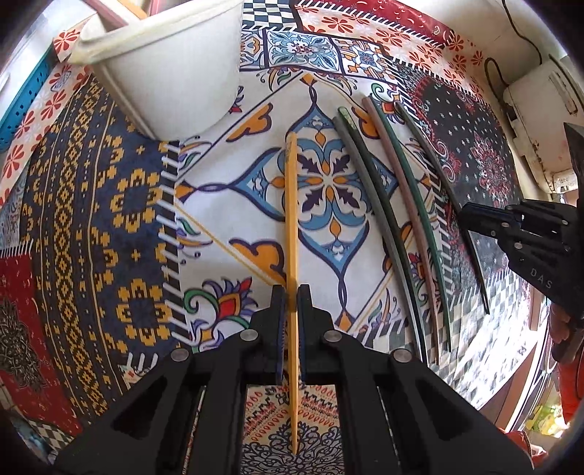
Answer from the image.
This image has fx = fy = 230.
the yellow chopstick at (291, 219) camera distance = 132 mm.
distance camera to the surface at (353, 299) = 138 mm.
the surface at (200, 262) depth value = 123 mm.
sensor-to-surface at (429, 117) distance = 175 mm.
